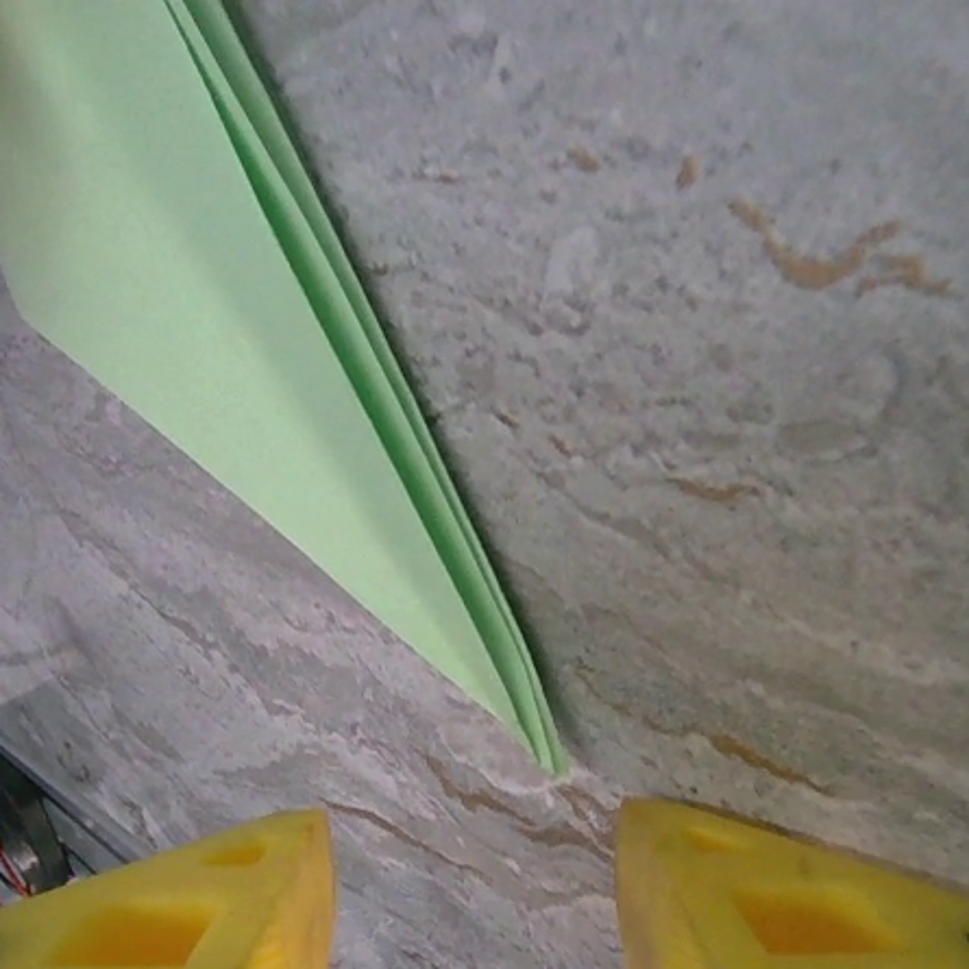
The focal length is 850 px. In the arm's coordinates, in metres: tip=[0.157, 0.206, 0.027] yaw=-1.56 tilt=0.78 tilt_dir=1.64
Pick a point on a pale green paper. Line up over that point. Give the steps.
Pale green paper: at (94, 131)
Where the gripper would land: (560, 774)
Offset right in the image ≈ -0.082 m
Offset up in the image ≈ 0.069 m
Image right, in the arm's axes = (cos(yaw), sin(yaw)) = (cos(-1.56), sin(-1.56)) = (0.011, -1.000)
Image up, in the arm's axes = (-sin(yaw), cos(yaw)) = (1.000, 0.011)
Move = offset right × image right + offset up × image up = -0.082 × (0.011, -1.000) + 0.069 × (1.000, 0.011) = (0.068, 0.083) m
Target = tip + move = (0.157, 0.206) + (0.068, 0.083) = (0.225, 0.289) m
Length of the move = √(0.068² + 0.083²) = 0.107 m
Lined up before moving (within 0.02 m)? 0.107 ≥ 0.02, so no
